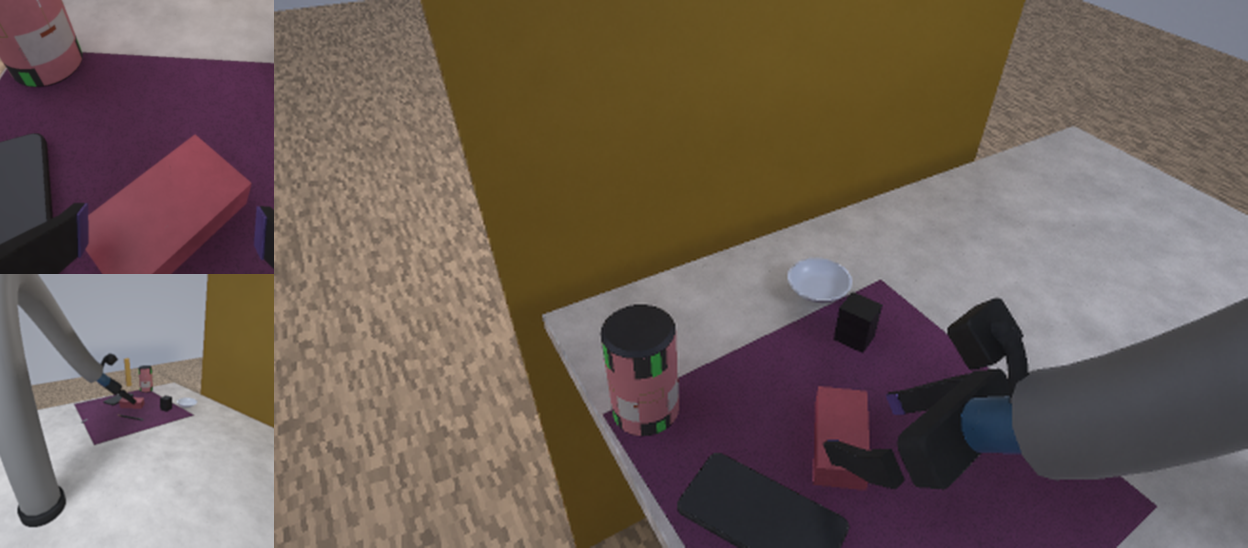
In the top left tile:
measured depth of the spot at (x=135, y=144) (inches)	9.7
measured depth of the spot at (x=23, y=12) (inches)	9.5
measured depth of the block at (x=163, y=219) (inches)	7.0
